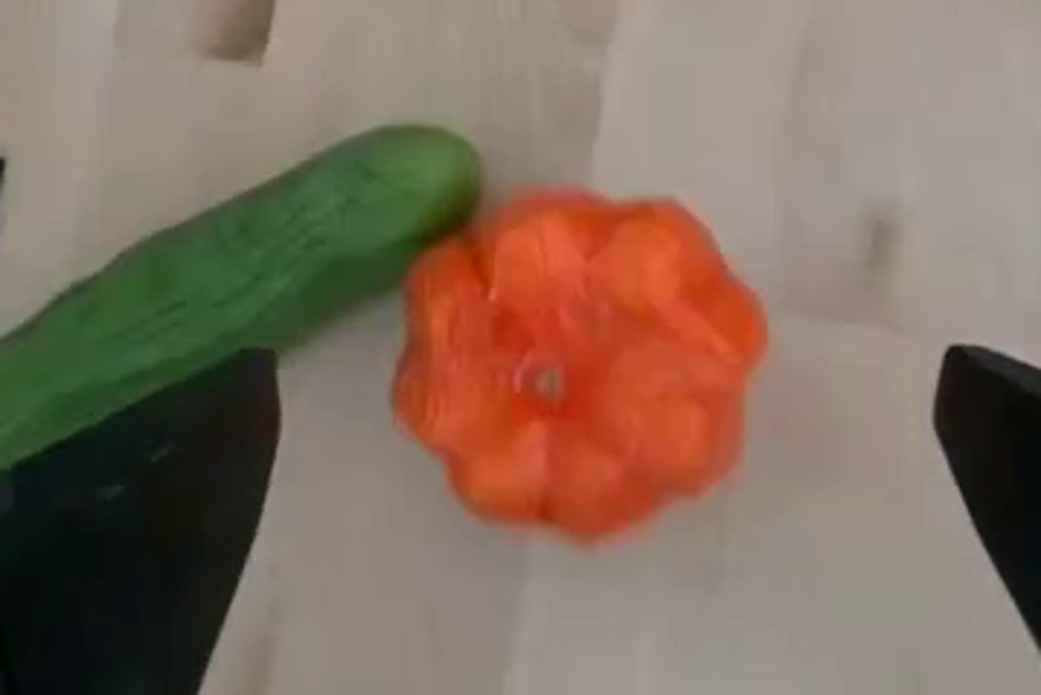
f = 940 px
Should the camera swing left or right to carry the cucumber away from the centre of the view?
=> right
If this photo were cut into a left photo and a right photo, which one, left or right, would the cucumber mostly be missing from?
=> right
